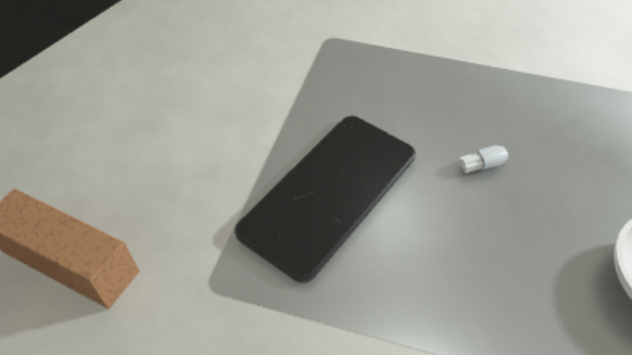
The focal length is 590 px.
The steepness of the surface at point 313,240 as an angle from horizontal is 0°.
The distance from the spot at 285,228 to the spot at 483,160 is 166 mm.
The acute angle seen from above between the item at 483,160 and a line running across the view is 17°.
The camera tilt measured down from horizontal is 53°.
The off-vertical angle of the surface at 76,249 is 90°.
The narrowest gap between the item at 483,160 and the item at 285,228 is 36 mm.
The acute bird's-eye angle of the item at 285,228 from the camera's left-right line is 52°.
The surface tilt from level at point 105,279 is 90°.
